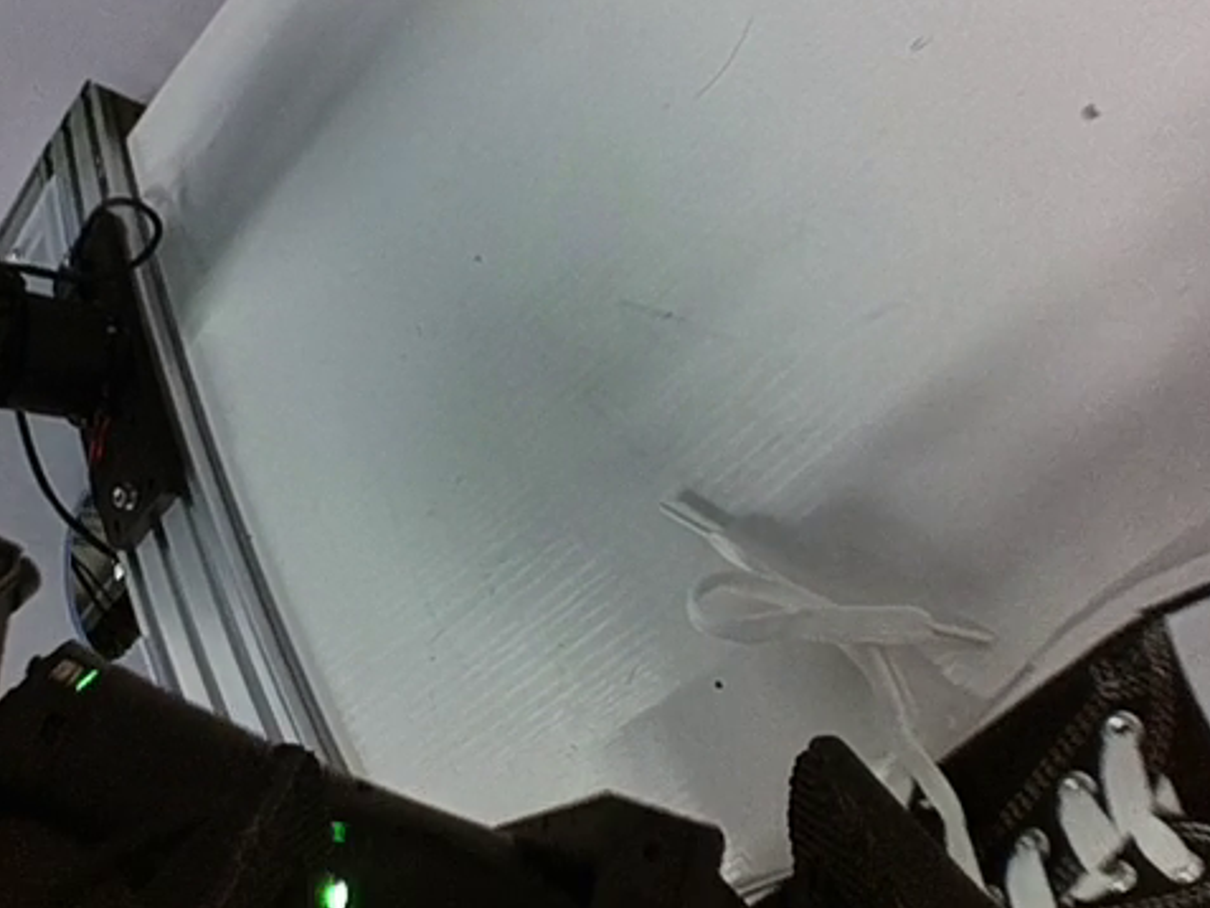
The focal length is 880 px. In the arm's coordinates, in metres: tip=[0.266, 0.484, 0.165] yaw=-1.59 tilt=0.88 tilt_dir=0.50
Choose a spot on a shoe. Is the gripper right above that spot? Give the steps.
Shoe: pixel (1163, 764)
Where the gripper would land: (866, 652)
Error right in the picture ≈ 0.079 m
Error up in the picture ≈ -0.027 m
Picture right, in the arm's axes = (cos(yaw), sin(yaw)) = (cos(-1.59), sin(-1.59)) = (-0.019, -1.000)
Picture up, in the arm's axes = (-sin(yaw), cos(yaw)) = (1.000, -0.019)
Move = error right * picture right + error up * picture up = 0.079 * (-0.019, -1.000) + (-0.027) * (1.000, -0.019) = (-0.029, -0.078) m
Goal = tip + move = (0.266, 0.484) + (-0.029, -0.078) = (0.237, 0.406) m
Length of the move = sqrt((-0.029)^2 + (-0.078)^2) = 0.083 m
Lined up (within 0.02 m)? 0.083 >= 0.02, so no
